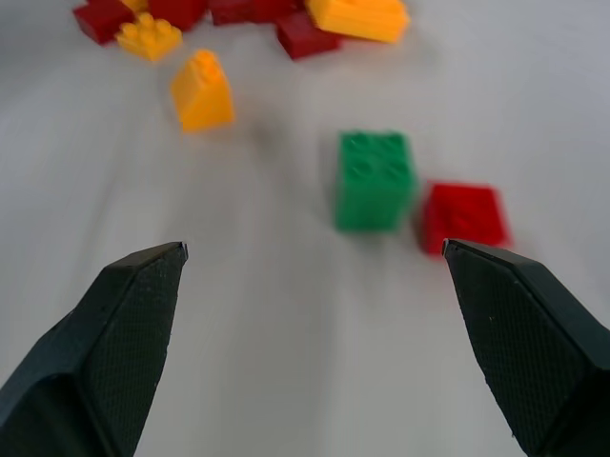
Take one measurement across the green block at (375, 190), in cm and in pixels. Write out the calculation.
Actual size ≈ 4.8 cm
Opposite edges: (374, 231), (377, 132)
Size in pixels = √((377 - 374)² + (231 - 132)²) = 99 px
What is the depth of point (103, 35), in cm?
25.6
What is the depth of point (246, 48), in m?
0.27
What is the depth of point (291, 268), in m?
0.18
